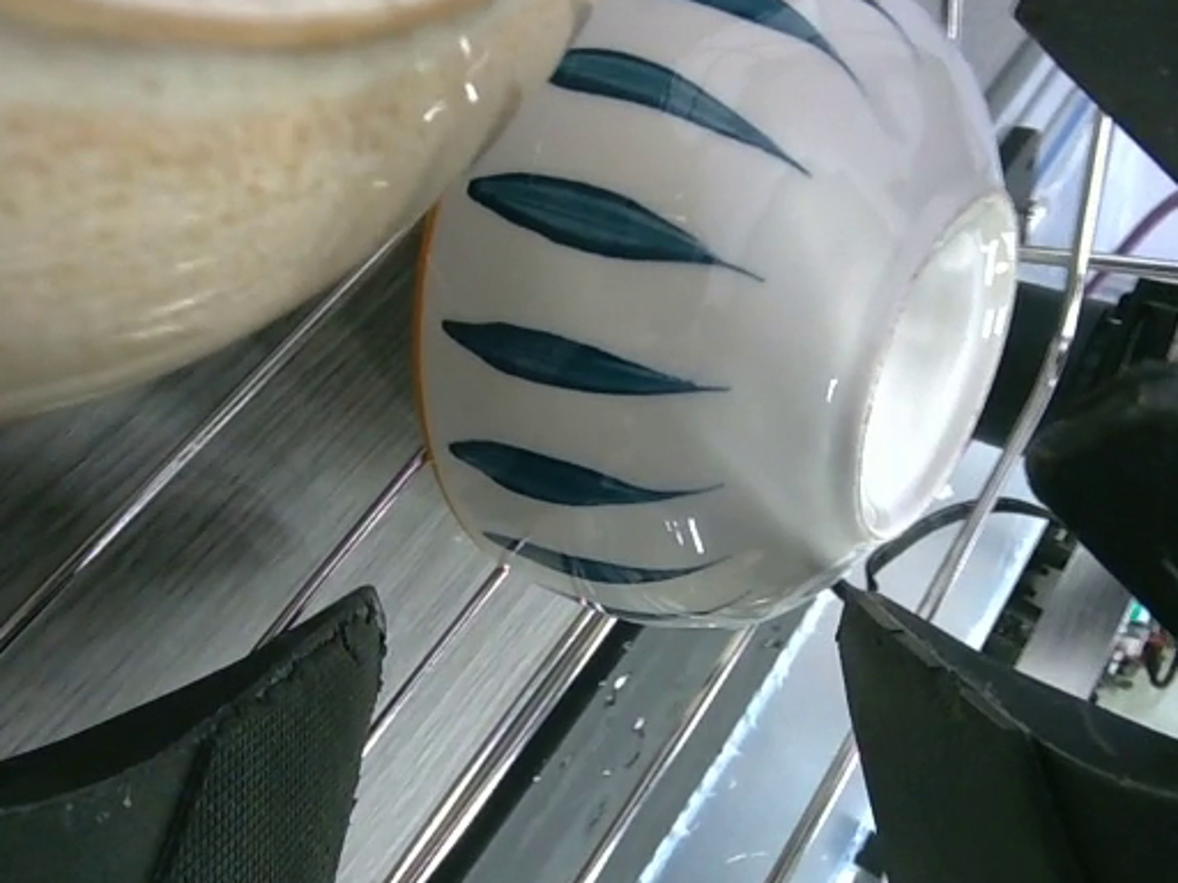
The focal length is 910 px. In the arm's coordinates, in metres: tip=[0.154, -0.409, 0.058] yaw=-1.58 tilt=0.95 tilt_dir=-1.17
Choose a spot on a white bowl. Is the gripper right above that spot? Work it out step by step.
White bowl: pixel (705, 304)
Where the gripper would land: (428, 508)
Gap right in the image ≈ -0.004 m
Gap up in the image ≈ 0.056 m
Image right, in the arm's axes = (cos(yaw), sin(yaw)) = (cos(-1.58), sin(-1.58)) = (-0.009, -1.000)
Image up, in the arm's axes = (-sin(yaw), cos(yaw)) = (1.000, -0.009)
Move = gap right × image right + gap up × image up = -0.004 × (-0.009, -1.000) + 0.056 × (1.000, -0.009) = (0.056, 0.003) m
New position = tip + move = (0.154, -0.409) + (0.056, 0.003) = (0.210, -0.406) m
Distance to move = √(0.056² + 0.003²) = 0.056 m
Lined up (within 0.02 m)? 0.056 ≥ 0.02, so no
